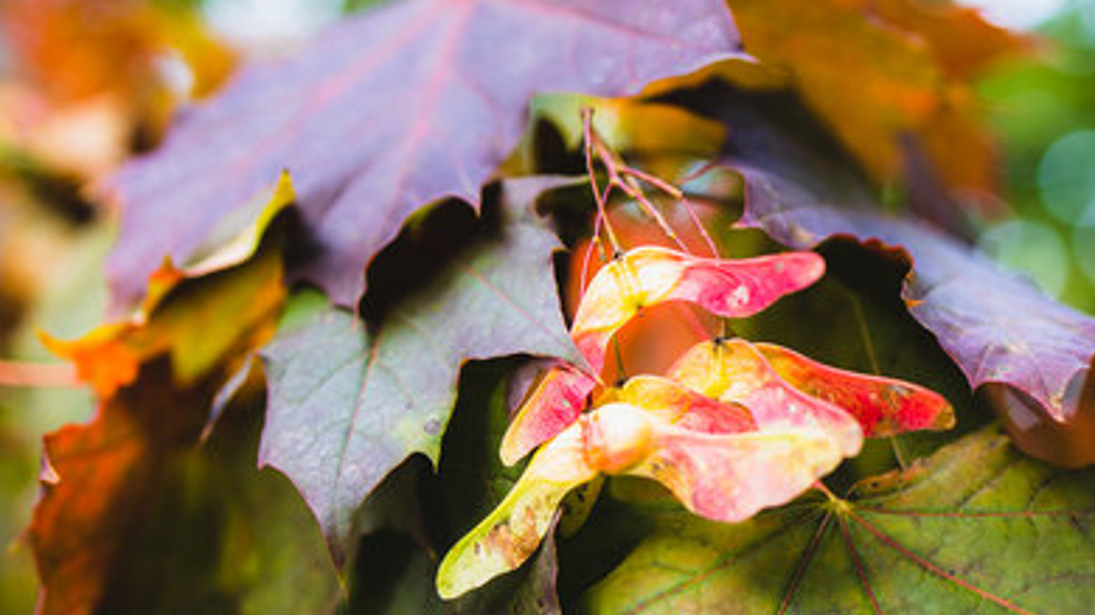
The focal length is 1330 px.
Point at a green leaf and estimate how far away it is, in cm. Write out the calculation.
Location: (400, 372)
Endpoints: (276, 467), (557, 245)
Apparent size = sqrt((557 - 276)^2 + (467 - 245)^2) = 358 px
True size ≈ 4.8 cm
Distance = focal length * true size / apparent size = 1330 * 4.8 / 358 = 17.8 cm
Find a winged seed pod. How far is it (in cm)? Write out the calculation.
Location: (689, 411)
Endpoints: (436, 574), (925, 388)
Apparent size = sqrt((925 - 436)^2 + (574 - 388)^2) = 523 px
True size ≈ 6.2 cm
Distance = focal length * true size / apparent size = 1330 * 6.2 / 523 = 15.8 cm
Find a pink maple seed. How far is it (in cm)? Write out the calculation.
Location: (635, 296)
Endpoints: (498, 447), (815, 254)
Apparent size = sqrt((815 - 498)^2 + (447 - 254)^2) = 371 px
True size ≈ 4.6 cm
Distance = focal length * true size / apparent size = 1330 * 4.6 / 371 = 16.5 cm
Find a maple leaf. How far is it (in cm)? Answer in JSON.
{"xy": [447, 80], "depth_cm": 22.0}
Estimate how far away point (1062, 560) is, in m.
0.167
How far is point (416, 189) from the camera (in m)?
0.194
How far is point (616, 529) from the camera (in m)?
0.172
